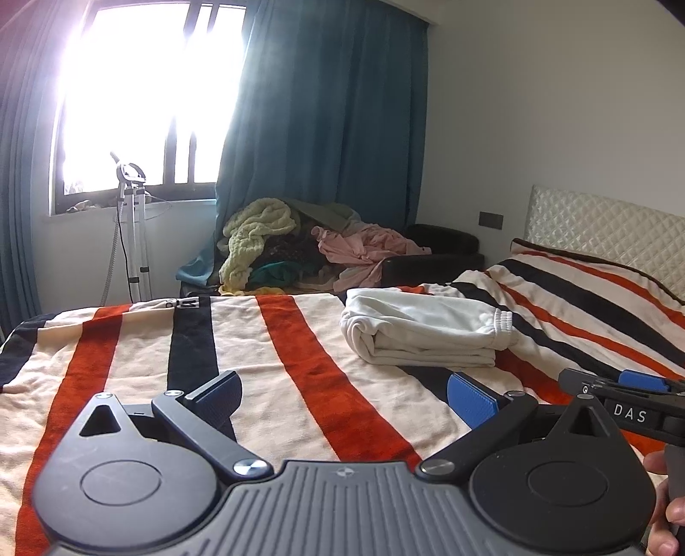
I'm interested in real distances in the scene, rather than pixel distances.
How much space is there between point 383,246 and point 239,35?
1631mm

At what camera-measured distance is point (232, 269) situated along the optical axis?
4.580 feet

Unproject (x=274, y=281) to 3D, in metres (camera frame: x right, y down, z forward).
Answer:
(-0.329, -0.077, 1.419)

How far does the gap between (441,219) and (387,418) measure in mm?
1881

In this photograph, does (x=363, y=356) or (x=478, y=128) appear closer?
(x=363, y=356)

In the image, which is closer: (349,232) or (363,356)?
(363,356)

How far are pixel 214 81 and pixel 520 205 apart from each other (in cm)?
197.0

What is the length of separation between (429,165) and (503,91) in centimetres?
79.2

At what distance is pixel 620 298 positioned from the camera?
78.1 centimetres

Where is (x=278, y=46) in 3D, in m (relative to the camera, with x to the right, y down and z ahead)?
(-0.422, -1.541, 1.469)

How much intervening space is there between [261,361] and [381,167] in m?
1.886

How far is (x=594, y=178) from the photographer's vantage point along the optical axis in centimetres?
106.8

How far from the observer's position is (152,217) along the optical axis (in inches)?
59.58

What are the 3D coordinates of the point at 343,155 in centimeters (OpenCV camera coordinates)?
(-2.8, -93.3, 193.0)

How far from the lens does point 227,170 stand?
1.570m

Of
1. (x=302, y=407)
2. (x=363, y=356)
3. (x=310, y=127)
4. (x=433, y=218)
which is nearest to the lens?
(x=302, y=407)

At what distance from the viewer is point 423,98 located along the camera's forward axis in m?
2.015

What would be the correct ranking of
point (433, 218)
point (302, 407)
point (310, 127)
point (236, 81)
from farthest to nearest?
1. point (433, 218)
2. point (310, 127)
3. point (236, 81)
4. point (302, 407)

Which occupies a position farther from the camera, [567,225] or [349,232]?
[349,232]

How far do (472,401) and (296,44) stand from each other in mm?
2171

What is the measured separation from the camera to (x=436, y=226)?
6.862ft

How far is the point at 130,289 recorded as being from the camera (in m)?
1.383

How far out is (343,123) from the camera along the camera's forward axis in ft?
6.112
